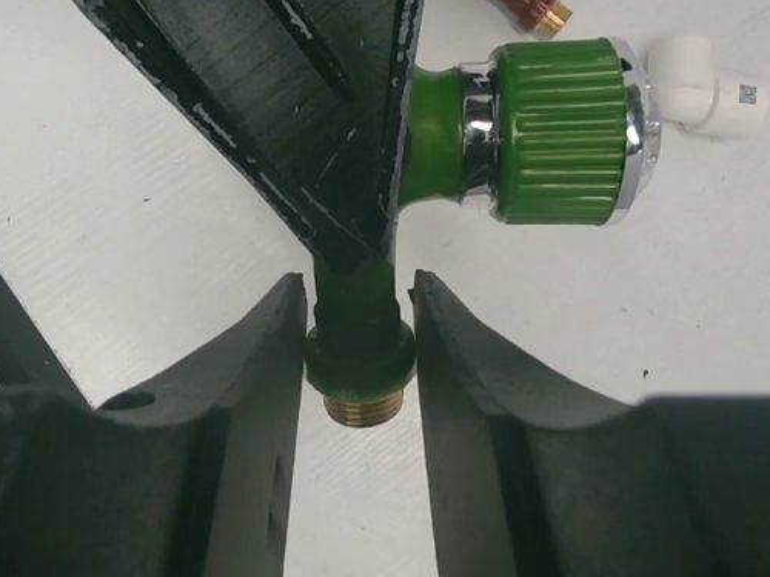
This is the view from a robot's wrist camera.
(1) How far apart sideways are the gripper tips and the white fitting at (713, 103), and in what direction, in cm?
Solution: 19.0 cm right
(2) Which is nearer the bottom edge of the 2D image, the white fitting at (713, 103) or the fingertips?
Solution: the fingertips
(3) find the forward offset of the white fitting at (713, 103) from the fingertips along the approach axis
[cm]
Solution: 17.0 cm
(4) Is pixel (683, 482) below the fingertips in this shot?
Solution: yes
